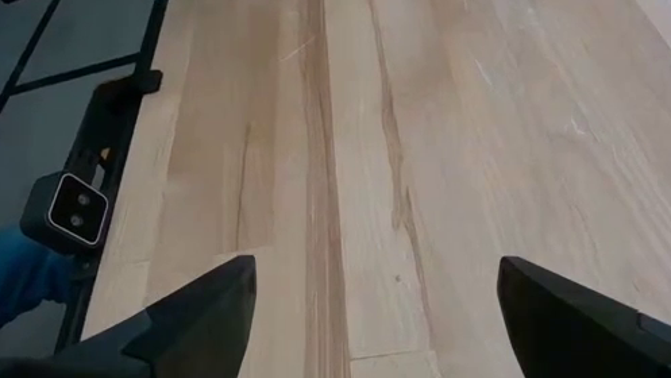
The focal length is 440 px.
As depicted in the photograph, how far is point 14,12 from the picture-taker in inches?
101.32

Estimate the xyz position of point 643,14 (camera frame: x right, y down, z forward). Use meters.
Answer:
(0.221, -0.126, 0.314)

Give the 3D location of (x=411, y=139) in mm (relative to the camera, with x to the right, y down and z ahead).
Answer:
(53, -34, 308)

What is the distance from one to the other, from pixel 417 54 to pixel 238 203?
18.3 centimetres

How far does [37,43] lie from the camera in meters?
2.285

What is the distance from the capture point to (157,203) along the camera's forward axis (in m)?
0.339

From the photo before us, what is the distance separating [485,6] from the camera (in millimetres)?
362

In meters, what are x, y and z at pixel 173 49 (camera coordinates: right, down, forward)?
(-0.165, -0.142, 0.448)

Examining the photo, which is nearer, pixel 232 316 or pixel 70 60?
pixel 232 316

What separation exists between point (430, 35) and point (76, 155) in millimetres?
299

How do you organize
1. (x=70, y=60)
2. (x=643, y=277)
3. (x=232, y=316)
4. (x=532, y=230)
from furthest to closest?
1. (x=70, y=60)
2. (x=532, y=230)
3. (x=643, y=277)
4. (x=232, y=316)

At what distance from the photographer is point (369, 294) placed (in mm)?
255

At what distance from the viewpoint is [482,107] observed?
0.307 m

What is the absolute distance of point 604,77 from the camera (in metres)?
0.294

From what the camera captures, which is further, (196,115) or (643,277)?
(196,115)

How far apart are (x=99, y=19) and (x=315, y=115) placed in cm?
239.4

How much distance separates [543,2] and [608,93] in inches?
4.17

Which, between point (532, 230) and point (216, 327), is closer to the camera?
point (216, 327)

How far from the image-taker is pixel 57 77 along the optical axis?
2042mm

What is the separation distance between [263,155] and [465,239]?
16.2cm

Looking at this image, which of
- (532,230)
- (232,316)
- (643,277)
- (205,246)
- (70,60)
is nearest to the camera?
(232,316)

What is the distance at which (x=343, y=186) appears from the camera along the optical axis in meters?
0.302

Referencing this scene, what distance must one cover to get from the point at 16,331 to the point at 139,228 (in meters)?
1.293
